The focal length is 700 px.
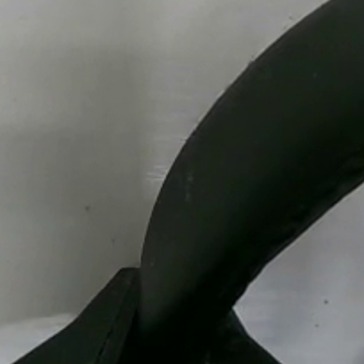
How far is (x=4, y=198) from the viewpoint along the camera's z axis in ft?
0.445

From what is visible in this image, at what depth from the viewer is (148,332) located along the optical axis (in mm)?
105

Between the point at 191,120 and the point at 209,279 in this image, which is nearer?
the point at 209,279

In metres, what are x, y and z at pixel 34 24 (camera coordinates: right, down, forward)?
(-0.026, -0.028, 0.128)

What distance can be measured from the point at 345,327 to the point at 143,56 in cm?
8.7

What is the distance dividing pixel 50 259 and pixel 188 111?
41mm

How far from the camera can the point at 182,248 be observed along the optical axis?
0.319ft

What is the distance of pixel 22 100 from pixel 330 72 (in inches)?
2.57

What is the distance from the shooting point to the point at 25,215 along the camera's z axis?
138 mm

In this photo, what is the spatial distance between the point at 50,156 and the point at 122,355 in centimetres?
5.4

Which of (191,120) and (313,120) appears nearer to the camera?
(313,120)

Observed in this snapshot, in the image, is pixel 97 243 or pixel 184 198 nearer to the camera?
pixel 184 198

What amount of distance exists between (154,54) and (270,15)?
0.083 ft

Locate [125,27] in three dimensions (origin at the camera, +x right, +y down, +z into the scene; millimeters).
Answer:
(-11, -29, 133)

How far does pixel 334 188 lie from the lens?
3.36 inches

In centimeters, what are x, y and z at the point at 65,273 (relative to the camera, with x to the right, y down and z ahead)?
(-2.4, 1.9, 14.5)

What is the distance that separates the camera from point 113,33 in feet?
0.436

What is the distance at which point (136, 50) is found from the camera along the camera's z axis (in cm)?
13.5

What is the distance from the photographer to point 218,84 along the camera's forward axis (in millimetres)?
143

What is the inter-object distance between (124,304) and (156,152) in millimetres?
39

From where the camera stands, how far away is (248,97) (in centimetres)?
9.5
